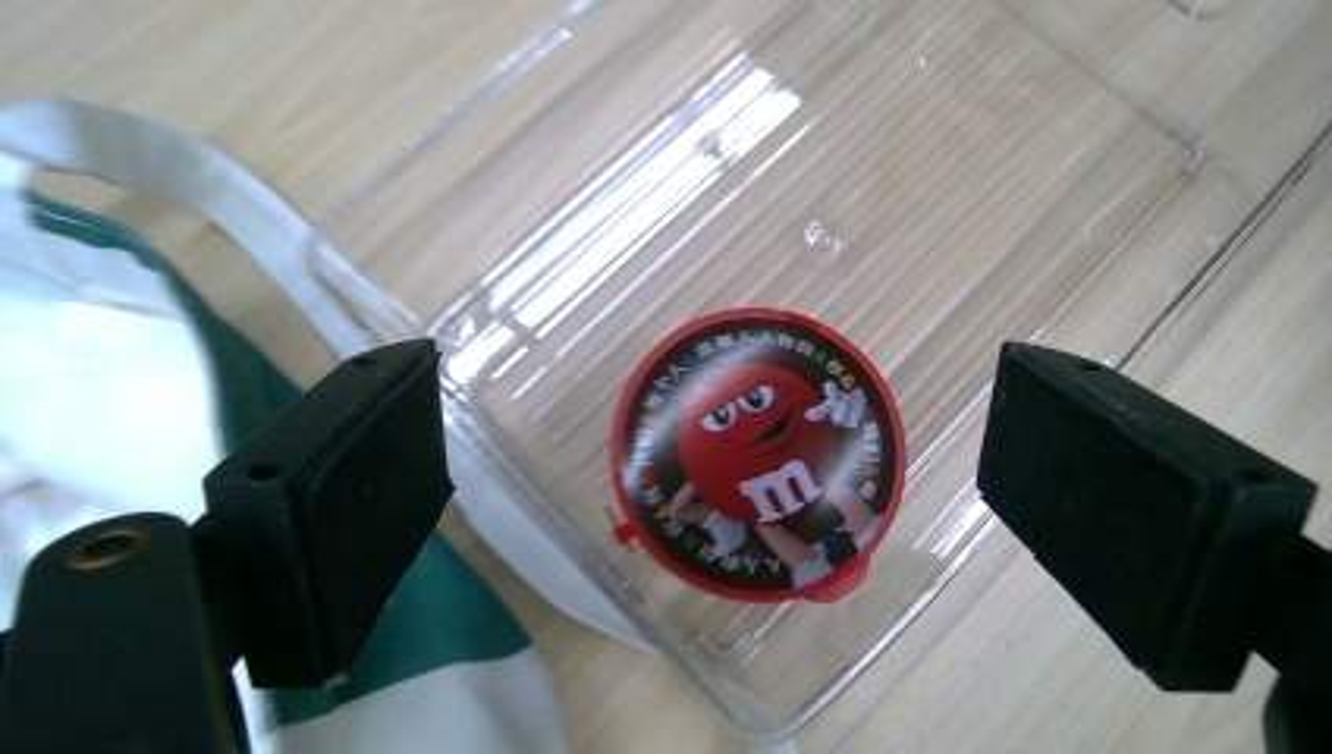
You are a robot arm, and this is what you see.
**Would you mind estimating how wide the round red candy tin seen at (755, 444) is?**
Roughly 6.1 centimetres.

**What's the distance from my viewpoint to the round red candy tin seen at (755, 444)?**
Roughly 14.3 centimetres.

